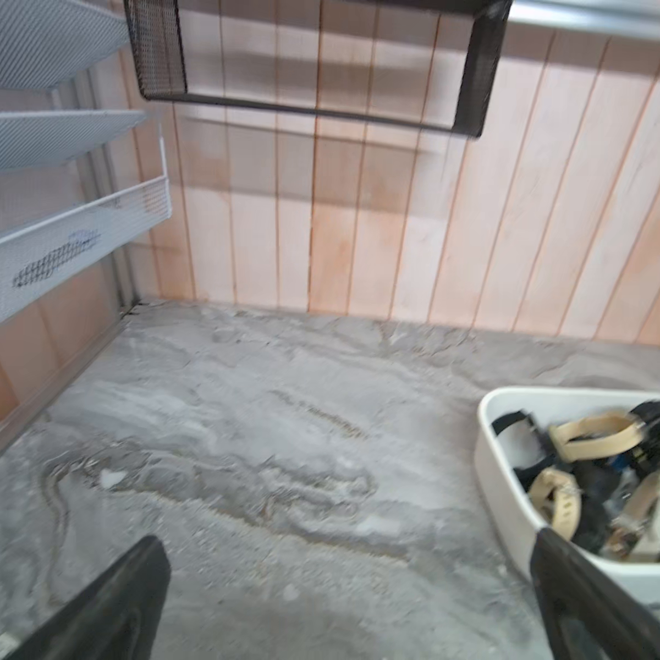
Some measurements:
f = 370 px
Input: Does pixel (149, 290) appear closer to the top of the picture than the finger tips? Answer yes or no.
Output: yes
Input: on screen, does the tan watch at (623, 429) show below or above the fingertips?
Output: above
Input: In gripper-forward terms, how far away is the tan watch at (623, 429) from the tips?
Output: 16.8 cm
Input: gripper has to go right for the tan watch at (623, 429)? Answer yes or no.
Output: yes
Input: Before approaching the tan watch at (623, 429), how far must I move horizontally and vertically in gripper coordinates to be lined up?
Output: 21.8 cm to the right, 10.5 cm down
